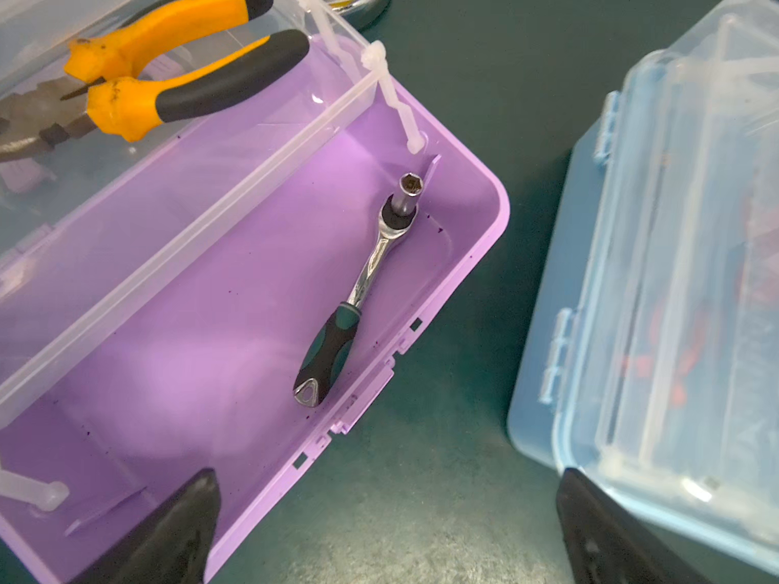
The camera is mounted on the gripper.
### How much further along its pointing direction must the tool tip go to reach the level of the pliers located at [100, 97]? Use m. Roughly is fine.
0.11 meters

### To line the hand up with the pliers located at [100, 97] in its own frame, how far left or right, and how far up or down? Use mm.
left by 128 millimeters; up by 94 millimeters

